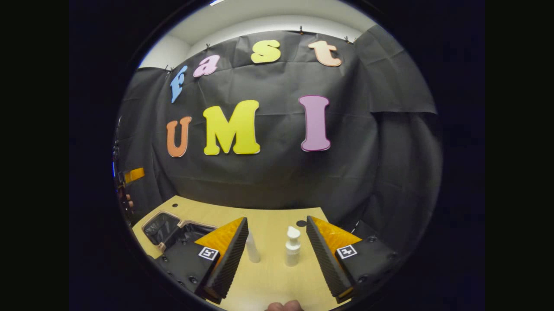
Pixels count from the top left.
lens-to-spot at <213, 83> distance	62 cm.
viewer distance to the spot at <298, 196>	76 cm.
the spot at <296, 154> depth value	69 cm.
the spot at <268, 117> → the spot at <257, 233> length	63 cm.
